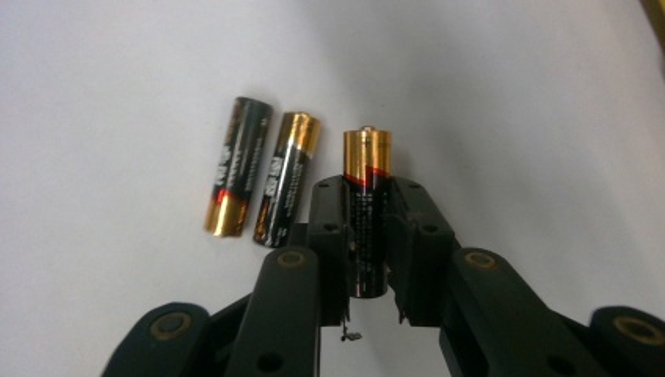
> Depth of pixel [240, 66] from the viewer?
12.9 cm
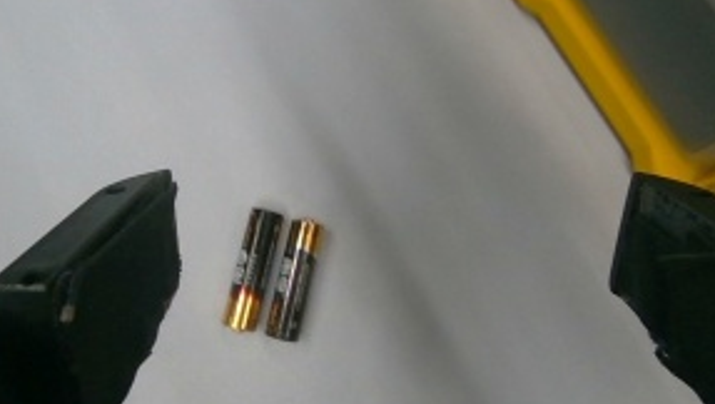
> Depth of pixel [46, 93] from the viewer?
23.5 cm
